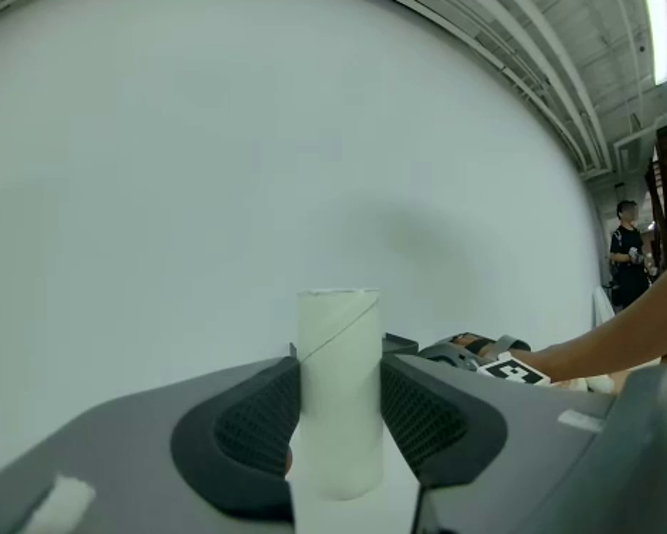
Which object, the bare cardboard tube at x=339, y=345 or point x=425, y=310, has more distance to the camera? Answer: point x=425, y=310
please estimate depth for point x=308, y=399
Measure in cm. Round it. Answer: About 11cm from the camera.
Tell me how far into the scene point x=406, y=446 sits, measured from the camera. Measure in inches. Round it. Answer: That's 3in.
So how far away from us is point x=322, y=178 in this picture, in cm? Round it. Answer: About 36cm from the camera.
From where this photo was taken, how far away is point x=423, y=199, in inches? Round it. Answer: 17in, roughly.
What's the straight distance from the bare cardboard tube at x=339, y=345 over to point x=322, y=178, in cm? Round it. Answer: Around 32cm.
